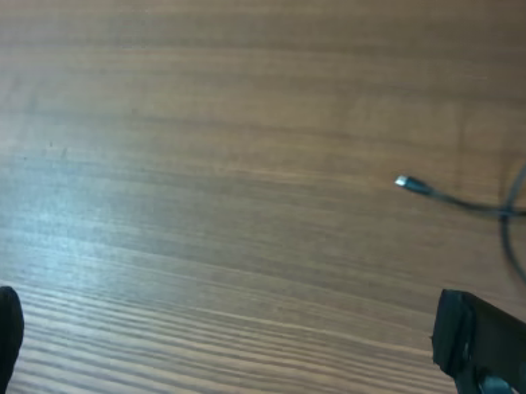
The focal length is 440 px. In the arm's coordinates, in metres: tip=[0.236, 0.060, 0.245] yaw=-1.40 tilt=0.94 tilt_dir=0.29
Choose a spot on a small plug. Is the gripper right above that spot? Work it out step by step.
Small plug: pixel (405, 180)
Spot straight below the gripper: (289, 365)
Offset right in the image ≈ 0.106 m
Offset up in the image ≈ 0.141 m
Image right, in the arm's axes = (cos(yaw), sin(yaw)) = (cos(-1.40), sin(-1.40)) = (0.170, -0.985)
Image up, in the arm's axes = (-sin(yaw), cos(yaw)) = (0.985, 0.170)
Move = offset right × image right + offset up × image up = 0.106 × (0.170, -0.985) + 0.141 × (0.985, 0.170) = (0.157, -0.080) m
Goal = tip + move = (0.236, 0.060) + (0.157, -0.080) = (0.393, -0.020) m
Distance to move = √(0.157² + (-0.080)²) = 0.176 m
Lined up (within 0.02 m)? 0.176 ≥ 0.02, so no
